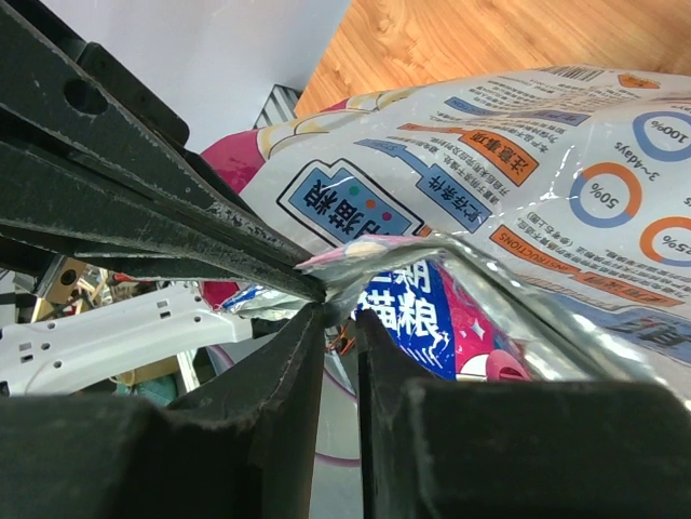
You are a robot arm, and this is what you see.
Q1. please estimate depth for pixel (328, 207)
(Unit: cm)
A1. 18.4

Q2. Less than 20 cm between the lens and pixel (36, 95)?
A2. Yes

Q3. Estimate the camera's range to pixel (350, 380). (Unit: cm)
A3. 54.6

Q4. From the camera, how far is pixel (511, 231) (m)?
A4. 0.178

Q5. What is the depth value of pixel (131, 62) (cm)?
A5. 53.5

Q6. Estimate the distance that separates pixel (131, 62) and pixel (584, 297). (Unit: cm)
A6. 56.2

